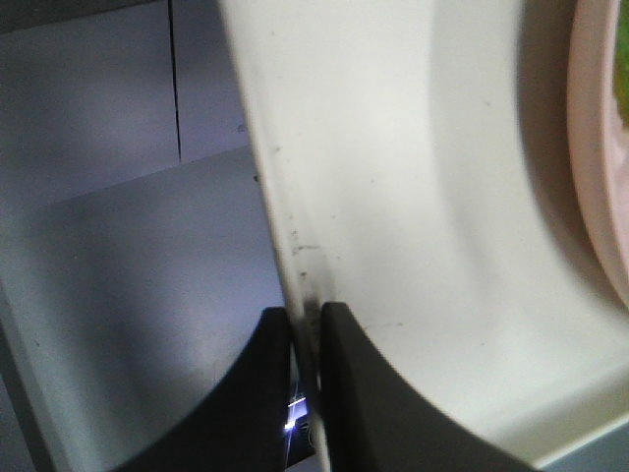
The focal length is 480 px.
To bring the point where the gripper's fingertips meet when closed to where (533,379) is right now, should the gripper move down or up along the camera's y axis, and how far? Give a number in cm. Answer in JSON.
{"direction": "down", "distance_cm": 2.1}

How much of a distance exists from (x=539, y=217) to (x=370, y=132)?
62mm

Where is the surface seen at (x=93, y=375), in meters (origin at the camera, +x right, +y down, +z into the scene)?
(-0.429, 0.323, 0.995)

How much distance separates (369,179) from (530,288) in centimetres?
6.4

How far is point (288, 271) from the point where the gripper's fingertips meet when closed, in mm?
17

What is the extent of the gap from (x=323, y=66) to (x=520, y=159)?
6.7 centimetres

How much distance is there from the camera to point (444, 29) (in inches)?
5.35

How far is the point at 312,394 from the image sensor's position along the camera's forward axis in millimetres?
113

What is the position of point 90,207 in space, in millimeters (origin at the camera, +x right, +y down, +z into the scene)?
(-443, -17, 1012)

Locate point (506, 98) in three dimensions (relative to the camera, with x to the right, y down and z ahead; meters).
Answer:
(0.059, -0.034, 0.144)

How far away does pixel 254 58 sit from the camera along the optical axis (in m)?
0.123

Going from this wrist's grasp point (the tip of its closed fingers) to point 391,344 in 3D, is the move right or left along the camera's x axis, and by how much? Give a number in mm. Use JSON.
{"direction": "right", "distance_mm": 24}

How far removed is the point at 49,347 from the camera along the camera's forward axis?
0.982 metres

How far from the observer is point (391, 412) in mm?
73

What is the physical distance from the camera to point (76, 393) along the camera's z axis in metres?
0.989

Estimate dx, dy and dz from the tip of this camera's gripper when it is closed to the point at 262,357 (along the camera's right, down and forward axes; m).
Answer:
(-0.008, -0.004, -0.031)

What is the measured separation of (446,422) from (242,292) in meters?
1.028

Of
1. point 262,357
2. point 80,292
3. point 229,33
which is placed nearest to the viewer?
point 262,357

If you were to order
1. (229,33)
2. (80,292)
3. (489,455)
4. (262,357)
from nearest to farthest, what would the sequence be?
(489,455)
(262,357)
(229,33)
(80,292)

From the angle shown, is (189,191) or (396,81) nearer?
(396,81)

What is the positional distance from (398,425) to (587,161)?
0.361 feet

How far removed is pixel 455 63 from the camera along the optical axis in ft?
0.452

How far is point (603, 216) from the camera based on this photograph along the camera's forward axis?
144 millimetres

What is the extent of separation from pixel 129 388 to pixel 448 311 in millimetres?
1021

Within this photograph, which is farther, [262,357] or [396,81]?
[396,81]

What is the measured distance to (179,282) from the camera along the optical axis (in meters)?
1.038
